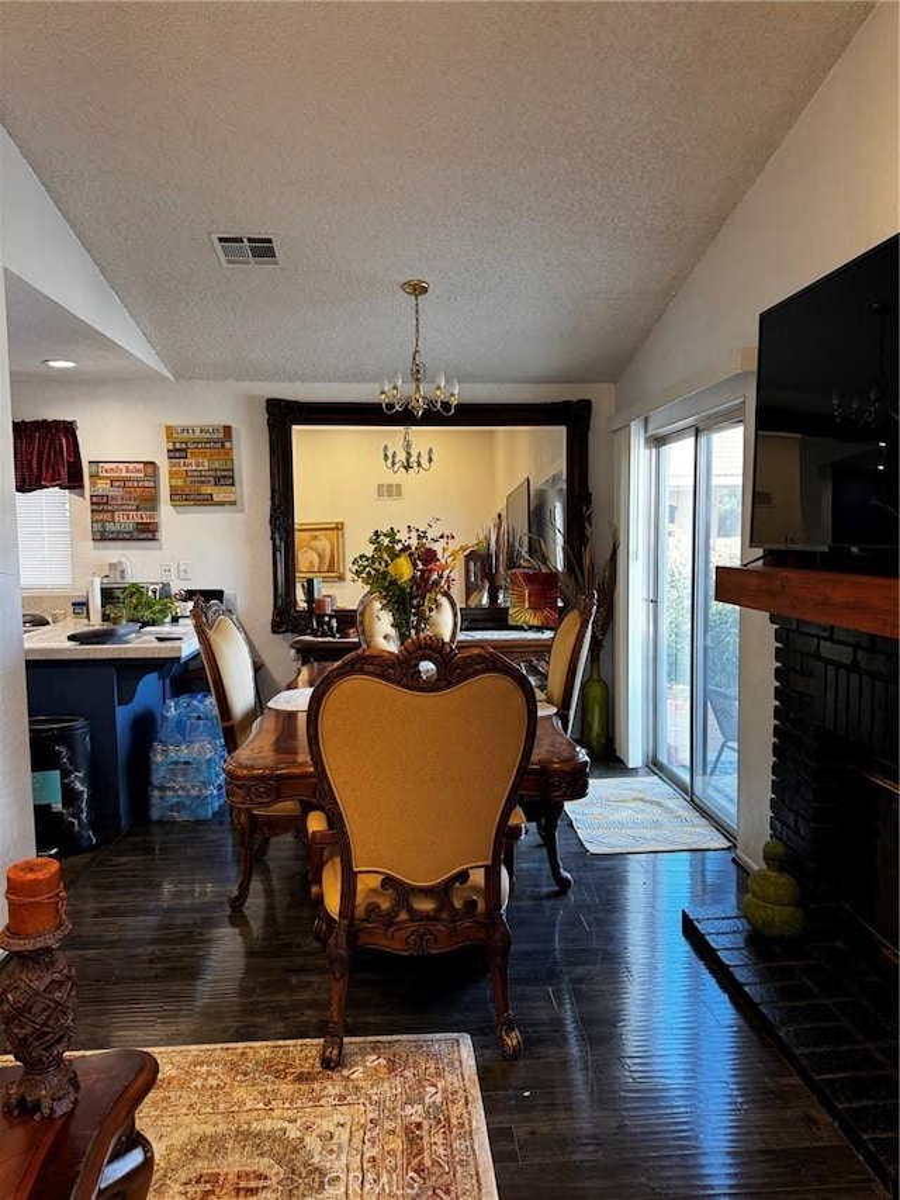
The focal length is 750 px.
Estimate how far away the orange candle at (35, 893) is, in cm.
104.7
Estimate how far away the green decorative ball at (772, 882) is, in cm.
241.6
